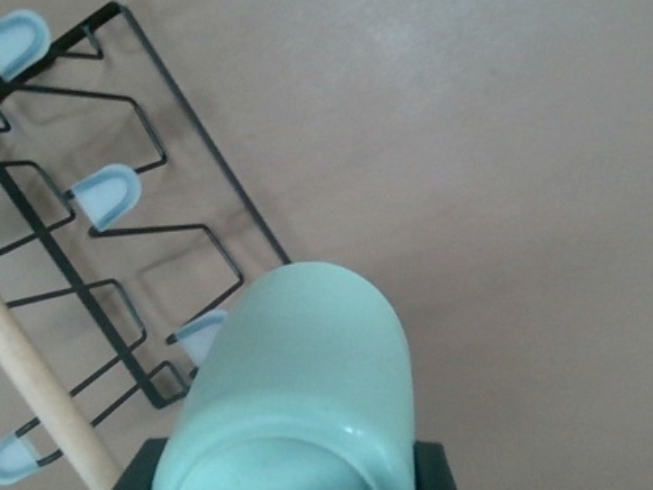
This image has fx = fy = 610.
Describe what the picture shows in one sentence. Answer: A mint green cup is at the bottom of the view between dark gripper fingers, with a black wire rack with light blue tips and a pale wooden stick to its left on a plain greyish-beige surface.
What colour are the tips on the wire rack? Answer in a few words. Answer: Light blue
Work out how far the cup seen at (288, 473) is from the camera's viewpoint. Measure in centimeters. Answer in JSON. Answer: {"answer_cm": 11.8}
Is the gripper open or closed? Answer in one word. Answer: Open
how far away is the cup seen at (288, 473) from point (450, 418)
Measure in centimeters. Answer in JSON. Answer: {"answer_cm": 30.0}
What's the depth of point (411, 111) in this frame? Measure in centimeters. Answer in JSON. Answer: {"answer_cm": 36.4}
